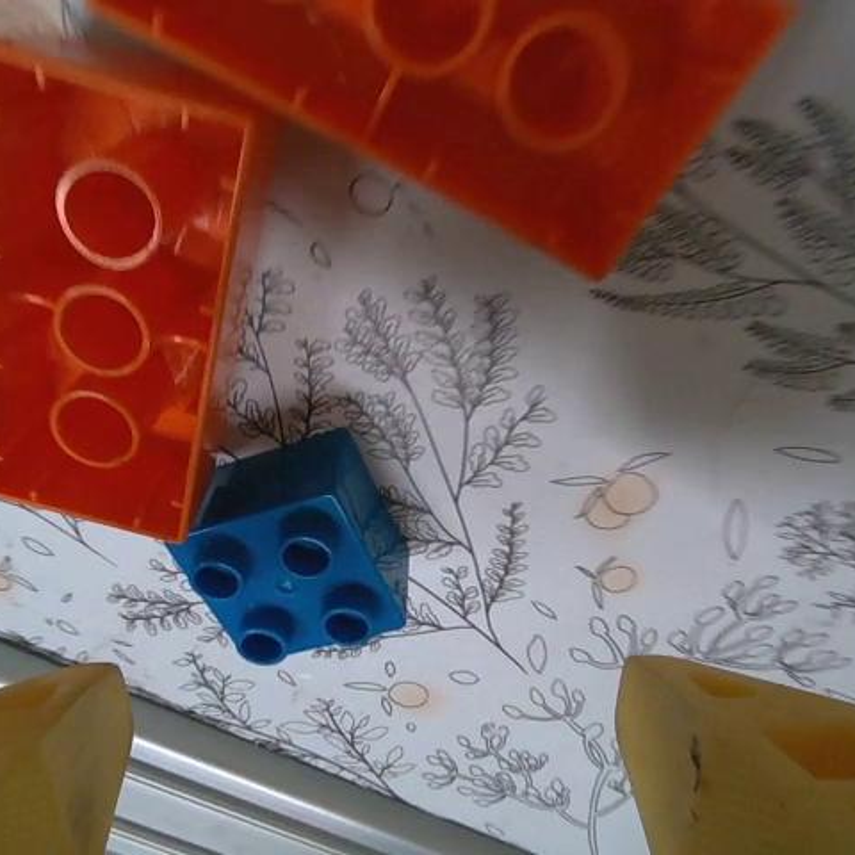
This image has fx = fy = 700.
**Question:** After a top-bottom mirror of this image, would the small square blue four-stud brick located at [294, 570] sit in the left or right half?
**Answer:** left

**Question:** Pushed sideways the long way to the frame's border, which border does the small square blue four-stud brick located at [294, 570] hit, right or left?
**Answer:** right

